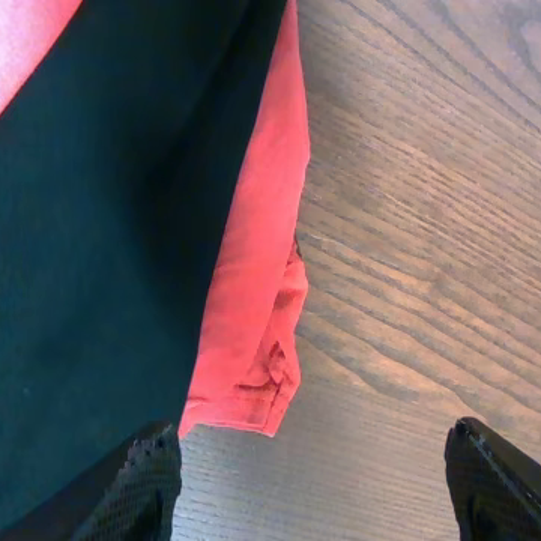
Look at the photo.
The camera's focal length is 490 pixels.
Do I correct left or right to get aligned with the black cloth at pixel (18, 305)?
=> left
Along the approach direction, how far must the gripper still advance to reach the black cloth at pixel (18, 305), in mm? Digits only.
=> 94
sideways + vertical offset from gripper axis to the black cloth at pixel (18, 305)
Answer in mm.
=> left by 116 / down by 24
